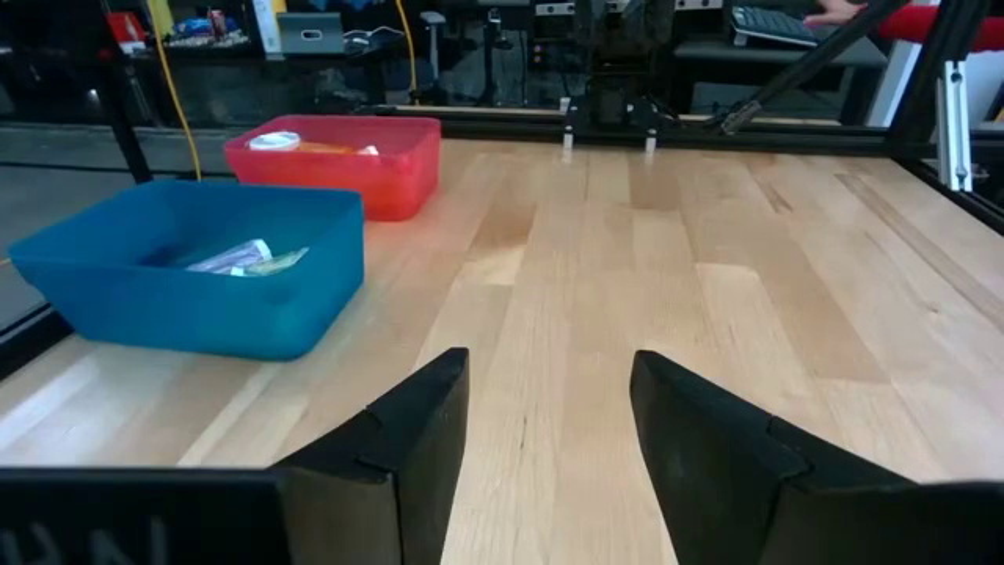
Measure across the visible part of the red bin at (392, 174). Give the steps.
True size ≈ 19.7 cm
Edge pixels: (229, 163), (437, 170)
Size in the image = √((437 - 229)² + (170 - 163)²) = 208 px
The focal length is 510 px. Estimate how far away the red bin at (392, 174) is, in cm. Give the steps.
Depth = focal length · true size / size in the image = 510 · 19.7 / 208 = 48.3 cm
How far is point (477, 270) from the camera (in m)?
0.411
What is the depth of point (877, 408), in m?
0.279
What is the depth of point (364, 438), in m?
0.066
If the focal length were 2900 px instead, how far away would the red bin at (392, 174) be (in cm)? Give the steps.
Depth = focal length · true size / size in the image = 2900 · 19.7 / 208 = 274.7 cm
